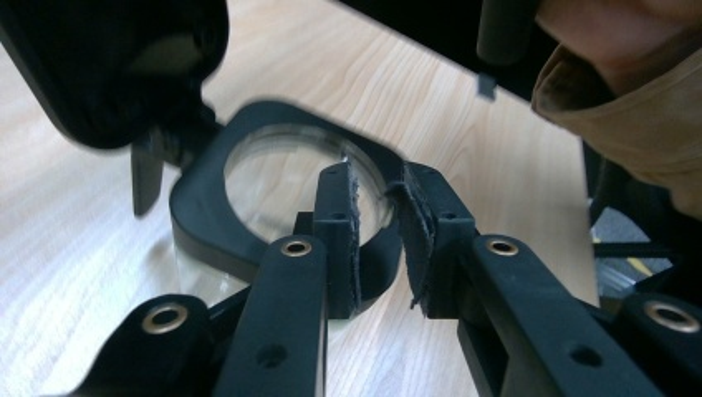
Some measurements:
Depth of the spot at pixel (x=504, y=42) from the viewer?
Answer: around 16.6 centimeters
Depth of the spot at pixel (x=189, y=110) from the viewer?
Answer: around 13.1 centimeters
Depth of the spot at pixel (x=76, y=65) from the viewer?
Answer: around 8.9 centimeters
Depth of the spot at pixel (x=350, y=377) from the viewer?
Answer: around 16.9 centimeters
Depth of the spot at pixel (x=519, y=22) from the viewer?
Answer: around 15.8 centimeters
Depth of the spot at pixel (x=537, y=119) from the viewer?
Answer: around 38.8 centimeters
